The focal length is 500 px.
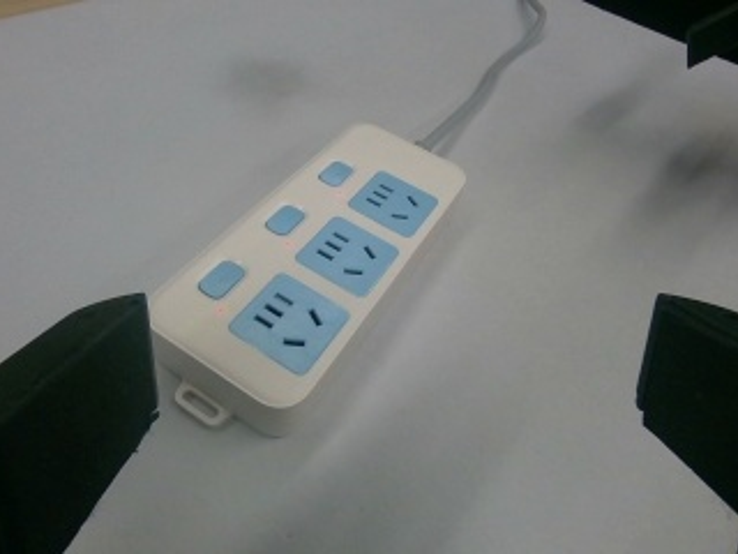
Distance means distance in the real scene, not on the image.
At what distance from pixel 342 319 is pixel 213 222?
9.9cm

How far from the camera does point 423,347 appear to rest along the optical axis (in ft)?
0.742

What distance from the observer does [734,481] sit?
0.072 m

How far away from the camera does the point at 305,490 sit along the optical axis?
0.179 m

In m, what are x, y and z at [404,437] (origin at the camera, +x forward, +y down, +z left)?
(0.198, 0.063, -0.014)

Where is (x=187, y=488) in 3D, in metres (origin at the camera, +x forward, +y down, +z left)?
(0.172, 0.074, 0.063)

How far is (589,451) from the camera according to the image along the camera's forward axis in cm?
20.8

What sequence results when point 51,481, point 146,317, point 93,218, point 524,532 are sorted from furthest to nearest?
point 93,218, point 524,532, point 146,317, point 51,481

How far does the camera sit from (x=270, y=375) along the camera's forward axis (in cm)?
17.4

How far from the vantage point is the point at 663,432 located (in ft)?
0.276

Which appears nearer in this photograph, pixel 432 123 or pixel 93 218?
pixel 93 218

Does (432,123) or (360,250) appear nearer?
(360,250)

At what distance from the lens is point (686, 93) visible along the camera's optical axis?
430 mm

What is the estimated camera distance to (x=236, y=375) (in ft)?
0.566

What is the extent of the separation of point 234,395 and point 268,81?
240 millimetres

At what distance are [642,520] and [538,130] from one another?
10.09 inches

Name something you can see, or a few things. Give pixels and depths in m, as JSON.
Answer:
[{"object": "strip", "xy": [324, 278], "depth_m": 0.205}]

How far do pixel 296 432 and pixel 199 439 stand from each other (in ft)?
0.118
